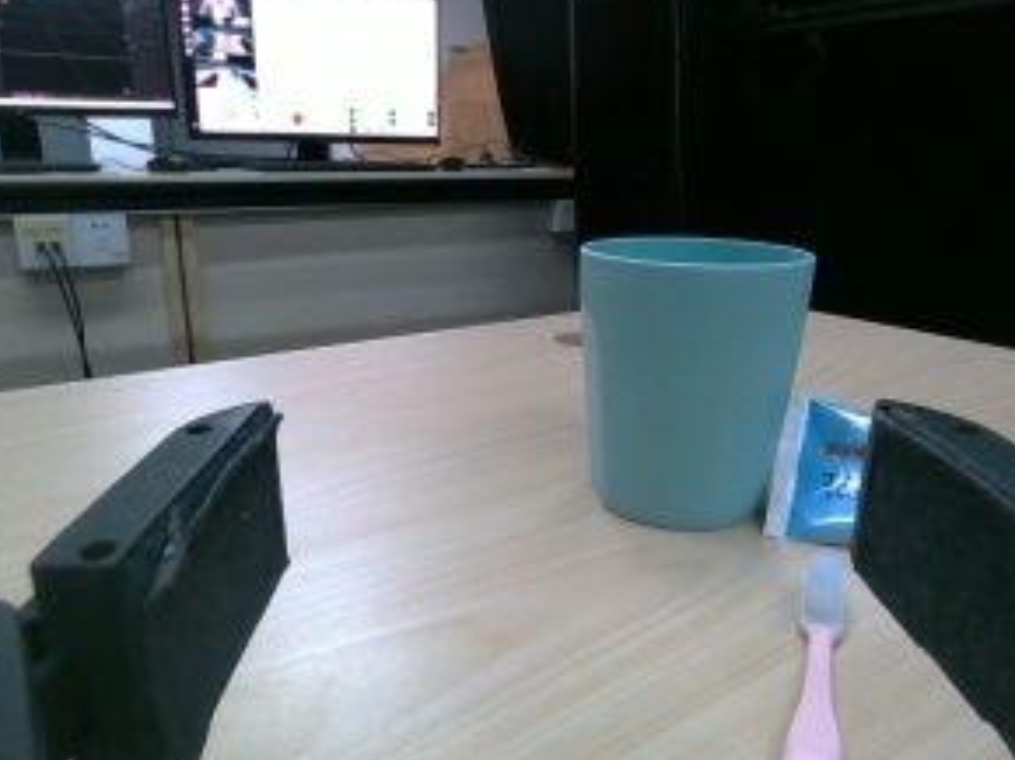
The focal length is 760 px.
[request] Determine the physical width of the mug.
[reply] roughly 7.4cm
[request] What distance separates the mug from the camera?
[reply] roughly 26.0cm
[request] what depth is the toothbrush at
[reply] roughly 19.8cm
